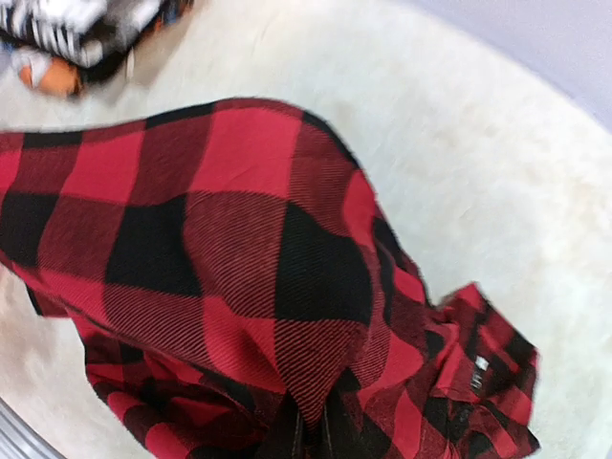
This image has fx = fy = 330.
From the viewpoint of this photo, the shirt at [220, 240] is 9.6 centimeters away.
The distance between the camera and the point at [187, 94] comes out to 32.8 centimeters.
The point at [120, 81] appears at a camera distance of 33.1 centimeters.
The actual distance between the shirt at [220, 240] and the point at [519, 106] is close to 42.0 centimeters.
The depth of the point at [524, 205] is 31.4 centimeters.
Of the point at [459, 64] and the point at [349, 195], the shallower in depth is the point at [349, 195].
Measured point to point, the point at [349, 195] and the point at [120, 81] are 37.3 centimeters apart.
